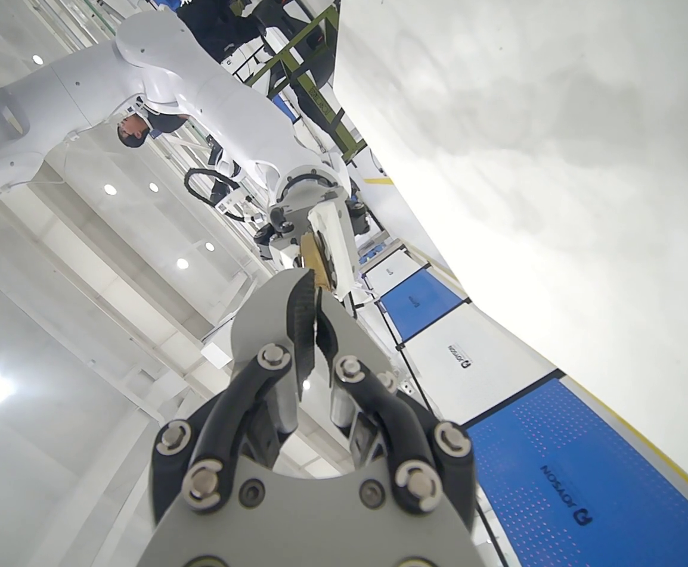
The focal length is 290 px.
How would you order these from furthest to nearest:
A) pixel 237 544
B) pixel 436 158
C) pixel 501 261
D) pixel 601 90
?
pixel 501 261
pixel 436 158
pixel 601 90
pixel 237 544

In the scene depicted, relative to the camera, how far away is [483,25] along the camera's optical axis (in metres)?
0.176

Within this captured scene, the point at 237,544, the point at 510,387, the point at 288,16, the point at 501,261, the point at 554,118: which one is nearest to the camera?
the point at 237,544

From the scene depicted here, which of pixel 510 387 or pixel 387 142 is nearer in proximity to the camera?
pixel 387 142

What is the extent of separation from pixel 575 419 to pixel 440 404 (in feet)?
3.181

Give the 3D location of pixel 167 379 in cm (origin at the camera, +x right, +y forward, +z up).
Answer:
(-296.0, 444.5, -161.3)

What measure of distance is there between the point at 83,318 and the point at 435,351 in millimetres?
4705

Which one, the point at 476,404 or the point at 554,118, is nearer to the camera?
the point at 554,118

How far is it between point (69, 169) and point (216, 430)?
578.0cm

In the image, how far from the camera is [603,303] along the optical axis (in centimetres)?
25.7

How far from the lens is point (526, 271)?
357 mm

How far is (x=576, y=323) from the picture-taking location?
32.5 cm

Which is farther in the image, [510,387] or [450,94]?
[510,387]

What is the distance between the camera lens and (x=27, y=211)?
10.629 feet

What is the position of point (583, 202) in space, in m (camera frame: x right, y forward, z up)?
(0.166, 0.203, 0.056)

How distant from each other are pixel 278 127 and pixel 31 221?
514.1 centimetres

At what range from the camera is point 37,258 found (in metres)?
3.337

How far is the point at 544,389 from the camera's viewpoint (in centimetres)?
215.9

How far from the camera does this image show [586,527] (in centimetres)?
142.0

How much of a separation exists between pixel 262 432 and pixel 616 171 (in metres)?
0.222

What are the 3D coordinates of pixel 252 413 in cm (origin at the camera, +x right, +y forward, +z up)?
(-2.5, 7.4, -3.5)

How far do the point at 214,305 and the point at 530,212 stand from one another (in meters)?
5.507

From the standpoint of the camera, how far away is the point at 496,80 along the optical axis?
200 millimetres
